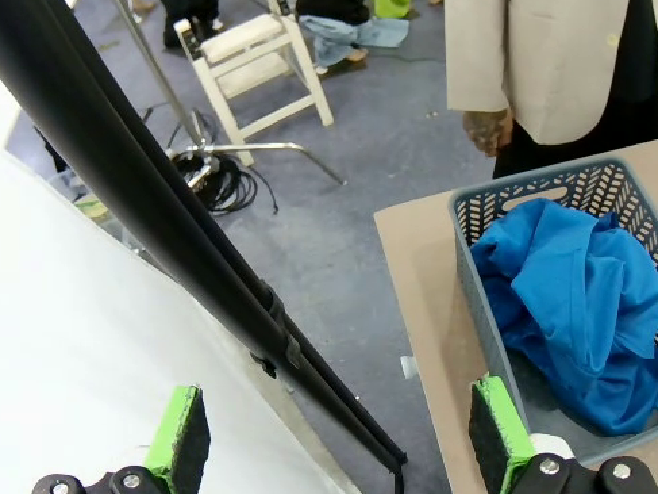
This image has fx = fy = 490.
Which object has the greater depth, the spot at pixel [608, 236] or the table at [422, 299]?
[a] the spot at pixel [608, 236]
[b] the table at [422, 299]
[b] the table at [422, 299]

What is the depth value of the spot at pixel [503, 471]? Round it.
0.1 m.

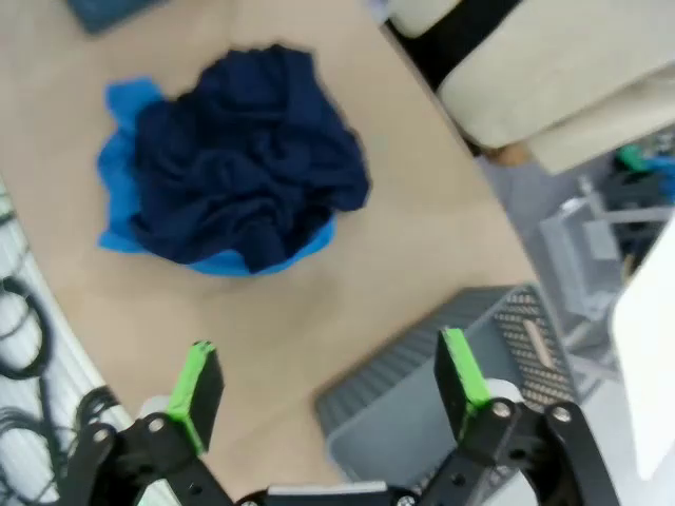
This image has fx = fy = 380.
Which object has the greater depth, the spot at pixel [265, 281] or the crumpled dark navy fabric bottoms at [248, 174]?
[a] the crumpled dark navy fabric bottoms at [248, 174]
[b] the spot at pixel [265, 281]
[b] the spot at pixel [265, 281]

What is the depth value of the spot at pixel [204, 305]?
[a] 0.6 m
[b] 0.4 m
[b] 0.4 m

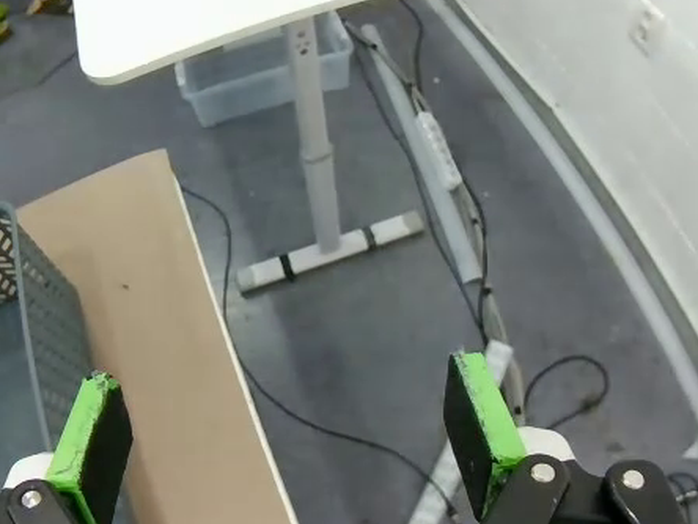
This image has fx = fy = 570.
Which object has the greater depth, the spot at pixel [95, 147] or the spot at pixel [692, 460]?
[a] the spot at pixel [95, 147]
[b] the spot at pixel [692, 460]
[a] the spot at pixel [95, 147]

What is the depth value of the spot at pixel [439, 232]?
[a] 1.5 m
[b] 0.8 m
[a] 1.5 m

